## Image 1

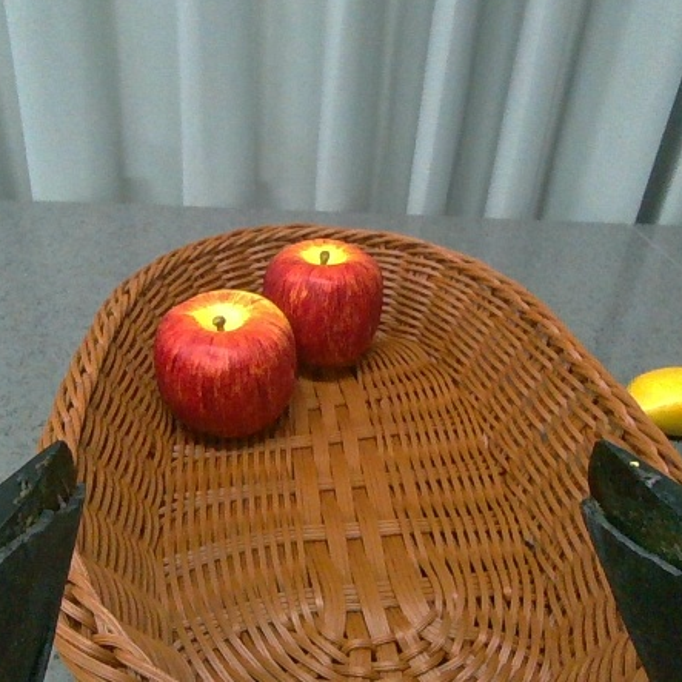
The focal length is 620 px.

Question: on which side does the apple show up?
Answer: left

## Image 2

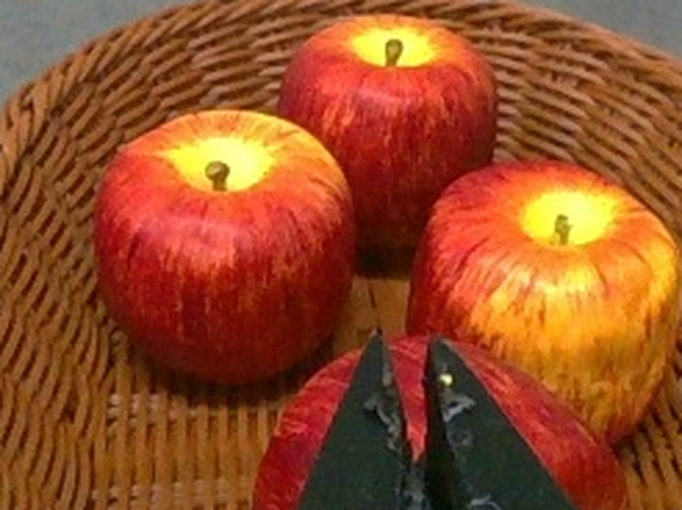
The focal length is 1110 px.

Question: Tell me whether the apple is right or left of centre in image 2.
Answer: left

